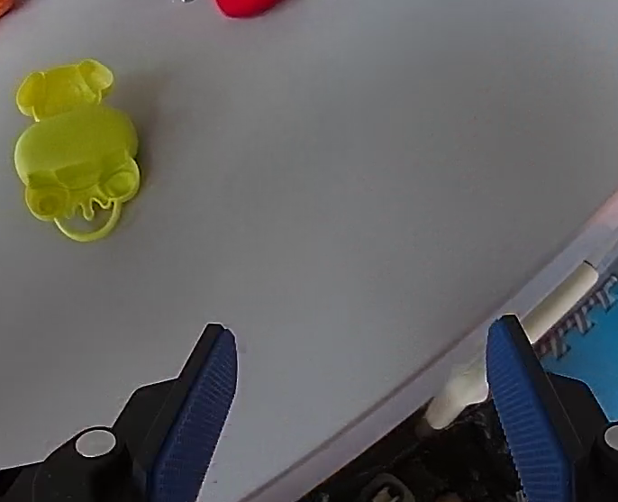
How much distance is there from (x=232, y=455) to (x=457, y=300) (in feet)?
0.316

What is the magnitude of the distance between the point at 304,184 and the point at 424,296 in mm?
67

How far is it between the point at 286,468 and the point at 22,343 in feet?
0.389

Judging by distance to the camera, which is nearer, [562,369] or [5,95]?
[5,95]

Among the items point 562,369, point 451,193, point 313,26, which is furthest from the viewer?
point 562,369

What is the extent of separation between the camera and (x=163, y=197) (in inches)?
8.95

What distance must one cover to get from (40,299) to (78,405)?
0.162ft

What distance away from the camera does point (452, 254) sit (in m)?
0.202

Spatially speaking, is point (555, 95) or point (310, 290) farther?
point (555, 95)

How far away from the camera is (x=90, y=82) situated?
0.233 m

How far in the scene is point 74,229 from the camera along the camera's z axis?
0.220 m

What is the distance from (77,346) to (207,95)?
5.00 inches

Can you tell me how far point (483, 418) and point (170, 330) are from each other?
56.9cm

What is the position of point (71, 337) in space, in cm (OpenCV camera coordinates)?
(-9.5, 3.6, 20.5)

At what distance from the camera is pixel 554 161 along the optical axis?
0.213 metres

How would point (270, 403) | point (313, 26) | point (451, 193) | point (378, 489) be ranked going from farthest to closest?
point (378, 489)
point (313, 26)
point (451, 193)
point (270, 403)

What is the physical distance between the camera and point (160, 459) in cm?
8.1

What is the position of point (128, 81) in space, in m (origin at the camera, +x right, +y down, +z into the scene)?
(-0.093, -0.083, 0.260)

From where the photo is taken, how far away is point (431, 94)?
23.5 centimetres

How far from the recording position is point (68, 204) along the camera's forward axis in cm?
21.4

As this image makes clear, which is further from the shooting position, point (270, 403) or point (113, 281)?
point (113, 281)

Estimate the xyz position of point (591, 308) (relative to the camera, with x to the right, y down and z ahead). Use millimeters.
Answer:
(513, 116, 920)

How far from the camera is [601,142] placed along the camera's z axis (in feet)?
0.703
